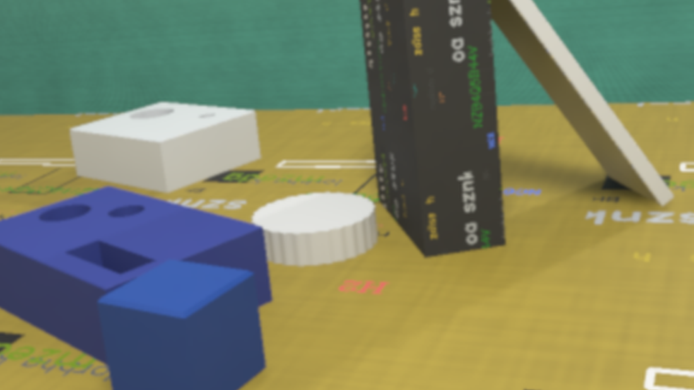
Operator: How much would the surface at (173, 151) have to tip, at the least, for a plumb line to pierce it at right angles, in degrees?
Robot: 90
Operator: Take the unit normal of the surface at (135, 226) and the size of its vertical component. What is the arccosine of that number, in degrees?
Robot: 2
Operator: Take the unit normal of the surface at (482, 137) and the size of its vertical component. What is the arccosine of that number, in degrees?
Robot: 90
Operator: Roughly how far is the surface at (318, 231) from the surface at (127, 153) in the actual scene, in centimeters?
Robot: 19.1
